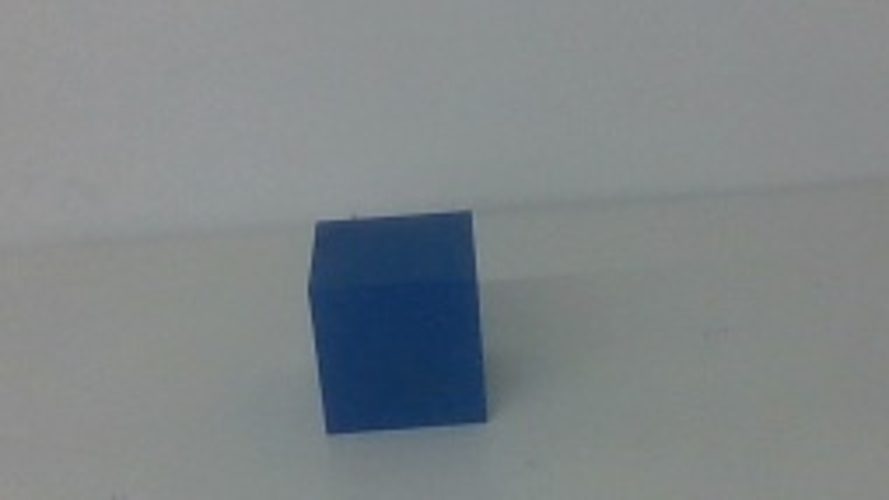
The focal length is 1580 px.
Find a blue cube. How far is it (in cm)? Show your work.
Pixel: (393, 263)
Edge pixels: (315, 329), (479, 316)
Size in pixels = √((479 - 315)² + (329 - 316)²) = 165 px
True size ≈ 4.9 cm
Distance = focal length · true size / size in pixels = 1580 · 4.9 / 165 = 46.9 cm
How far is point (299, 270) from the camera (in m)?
0.61
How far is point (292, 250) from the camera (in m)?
0.63
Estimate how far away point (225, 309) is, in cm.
58.3
